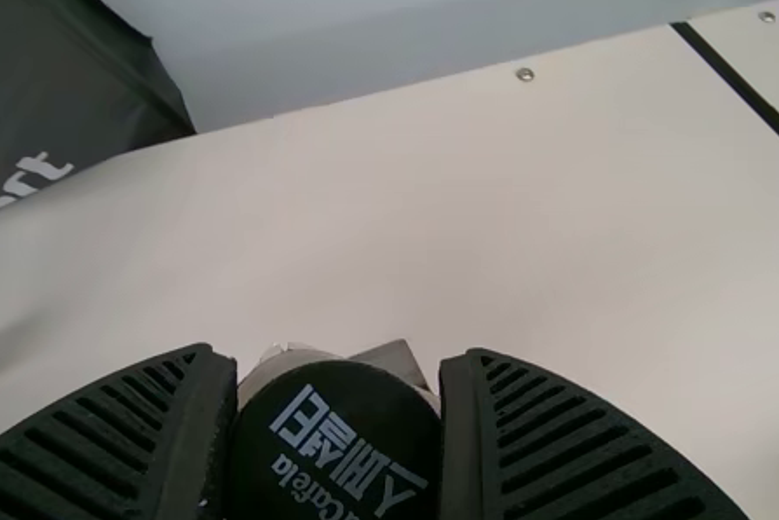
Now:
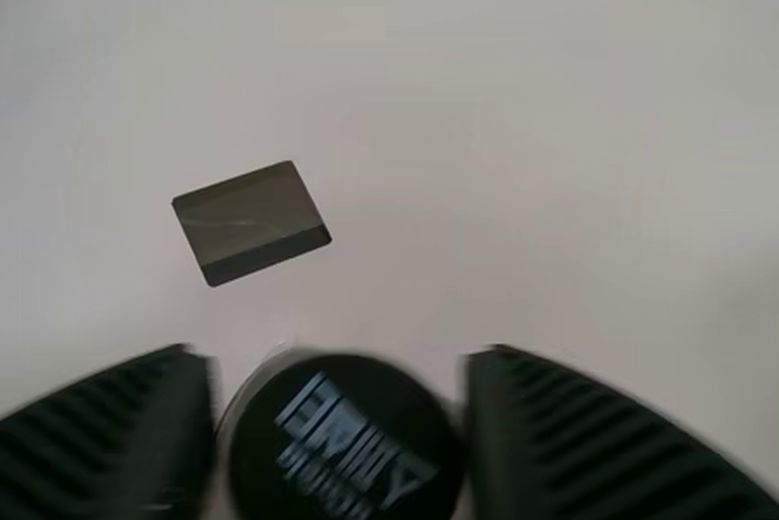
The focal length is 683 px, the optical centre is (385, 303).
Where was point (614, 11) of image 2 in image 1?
[668, 199]
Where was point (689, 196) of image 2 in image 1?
[740, 369]
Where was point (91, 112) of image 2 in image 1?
[240, 294]
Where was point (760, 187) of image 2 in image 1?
out of view
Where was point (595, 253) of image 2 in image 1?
[660, 422]
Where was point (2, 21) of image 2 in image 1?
[167, 215]
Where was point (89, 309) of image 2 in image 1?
hidden
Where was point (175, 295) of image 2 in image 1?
hidden
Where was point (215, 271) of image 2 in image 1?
hidden
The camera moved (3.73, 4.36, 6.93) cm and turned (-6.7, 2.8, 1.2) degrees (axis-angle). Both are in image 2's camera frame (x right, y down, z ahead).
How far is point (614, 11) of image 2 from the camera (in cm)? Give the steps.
Match in image 1: (668, 199)
Lens distortion: small
Without the rotation = (668, 199) rotated by (6.7, -2.8, -1.2) degrees = (633, 113)
Disparity in y = 113 − 11 = 102 px
Pixels from centre = 113 − 303 = -190 px
Depth = (focal length × move down − pixels from centre × move ahead) ÷ disparity = (683 × 4.36 − (-190) × 6.93) ÷ 102 = (2977.88 − (-1316.7)) ÷ 102 = 4294.58 ÷ 102 = 42.1 cm
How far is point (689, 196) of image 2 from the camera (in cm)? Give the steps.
Match in image 1: (740, 369)
Lens distortion: small
Without the rotation = (740, 369) rotated by (6.7, -2.8, -1.2) degrees = (698, 281)
Disparity in y = 281 − 196 = 85 px
Pixels from centre = 281 − 303 = -22 px
Depth = (focal length × move down − pixels from centre × move ahead) ÷ disparity = (683 × 4.36 − (-22) × 6.93) ÷ 85 = (2977.88 − (-152.46)) ÷ 85 = 3130.34 ÷ 85 = 36.8 cm
